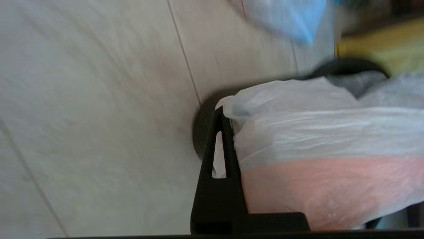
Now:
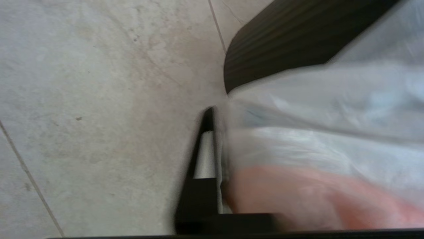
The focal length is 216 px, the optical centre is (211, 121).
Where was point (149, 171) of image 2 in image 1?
[127, 164]
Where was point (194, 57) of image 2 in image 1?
[164, 74]
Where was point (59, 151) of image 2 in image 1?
[52, 149]
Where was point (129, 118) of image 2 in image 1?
[111, 122]
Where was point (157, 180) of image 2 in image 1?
[133, 171]
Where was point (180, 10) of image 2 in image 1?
[153, 36]
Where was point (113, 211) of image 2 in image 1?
[97, 196]
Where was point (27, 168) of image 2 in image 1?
[26, 163]
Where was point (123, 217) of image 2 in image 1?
[105, 201]
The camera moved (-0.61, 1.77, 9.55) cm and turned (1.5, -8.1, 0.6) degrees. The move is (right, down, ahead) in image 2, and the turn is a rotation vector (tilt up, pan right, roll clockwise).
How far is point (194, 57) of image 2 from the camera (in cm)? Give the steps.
Same point in image 1: (164, 74)
Lens distortion: small
Corrected for the turn = (164, 74) rotated by (-1.5, 8.1, -0.6) degrees = (195, 81)
Disparity in y = 81 - 57 = 24 px
Pixels from centre = 81 - 121 = -40 px
Depth = (focal length × move down - pixels from centre × move ahead) / disparity = (216 × 1.77 - (-40) × 9.55) / 24 = (382.32 - (-382)) / 24 = 764.32 / 24 = 31.8 cm
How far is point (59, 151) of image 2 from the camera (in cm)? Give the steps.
Same point in image 1: (52, 149)
Lens distortion: small
Corrected for the turn = (52, 149) rotated by (-1.5, 8.1, -0.6) degrees = (95, 153)
Disparity in x = 95 - 59 = 36 px
Pixels from centre = 95 - 211 = -116 px
Depth = (focal length × move right - pixels from centre × move ahead) / disparity = (216 × (-0.61) - (-116) × 9.55) / 36 = (-131.76 - (-1107.8)) / 36 = 976.04 / 36 = 27.1 cm
